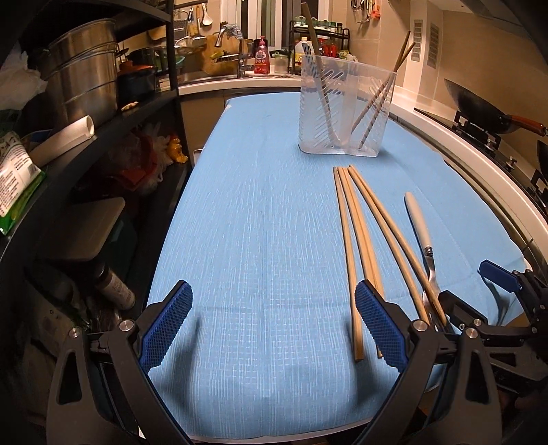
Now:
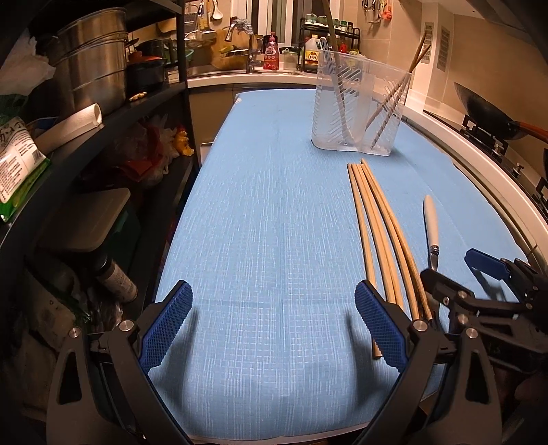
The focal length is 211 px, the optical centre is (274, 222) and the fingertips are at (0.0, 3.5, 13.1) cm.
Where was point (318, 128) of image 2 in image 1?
[304, 132]
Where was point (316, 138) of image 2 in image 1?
[303, 143]
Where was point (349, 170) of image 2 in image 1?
[335, 174]
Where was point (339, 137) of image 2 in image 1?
[325, 141]
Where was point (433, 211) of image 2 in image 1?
[421, 212]
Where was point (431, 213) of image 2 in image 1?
[418, 214]
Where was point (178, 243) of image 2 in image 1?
[166, 253]
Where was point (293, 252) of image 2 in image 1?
[275, 258]
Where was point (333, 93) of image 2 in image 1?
[317, 97]
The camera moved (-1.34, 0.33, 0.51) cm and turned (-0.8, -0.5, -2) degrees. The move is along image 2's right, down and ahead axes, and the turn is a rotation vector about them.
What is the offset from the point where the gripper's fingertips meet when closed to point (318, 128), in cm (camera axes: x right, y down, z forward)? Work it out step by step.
Same point in image 1: (304, 132)
Lens distortion: small
Without the rotation = (304, 132) rotated by (0.8, 0.5, 2) degrees = (309, 130)
Shift in x = 309 - 318 = -9 px, too small to triangulate
Depth ~ 28.7 cm
Right of the camera ~ 6.5 cm
Down from the camera ~ -14.1 cm
Offset = (right, down, depth) - fingertips = (6.5, -14.1, 28.7) - (0.0, 3.5, 13.1) = (6.5, -17.6, 15.6) cm
Between the fingers? no
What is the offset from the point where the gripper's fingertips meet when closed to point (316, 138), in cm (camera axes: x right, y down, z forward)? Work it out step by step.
Same point in image 1: (303, 143)
Lens distortion: small
Without the rotation = (303, 143) rotated by (0.8, 0.5, 2) degrees = (308, 141)
Shift in x = 308 - 316 = -8 px, too small to triangulate
Depth ~ 30.0 cm
Right of the camera ~ 6.4 cm
Down from the camera ~ -12.8 cm
Offset = (right, down, depth) - fingertips = (6.4, -12.8, 30.0) - (0.0, 3.5, 13.1) = (6.4, -16.3, 16.9) cm
Between the fingers? no
